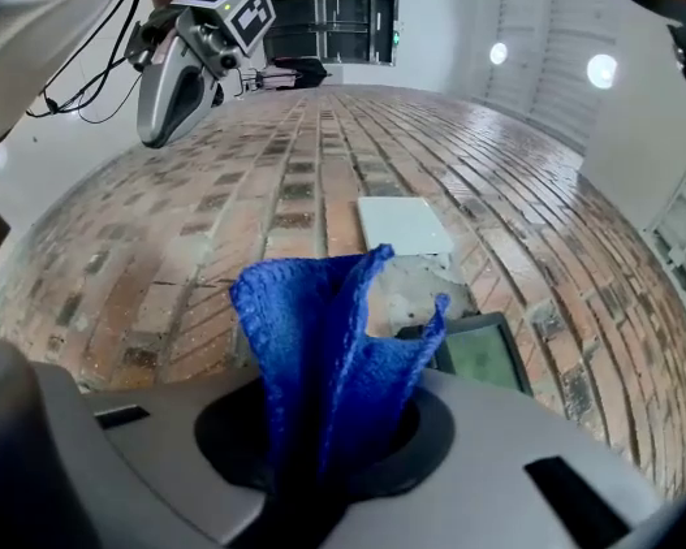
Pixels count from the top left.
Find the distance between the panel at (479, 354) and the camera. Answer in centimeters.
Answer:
11.1 cm
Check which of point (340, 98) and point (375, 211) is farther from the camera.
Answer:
point (340, 98)
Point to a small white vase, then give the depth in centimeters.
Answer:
no small white vase visible
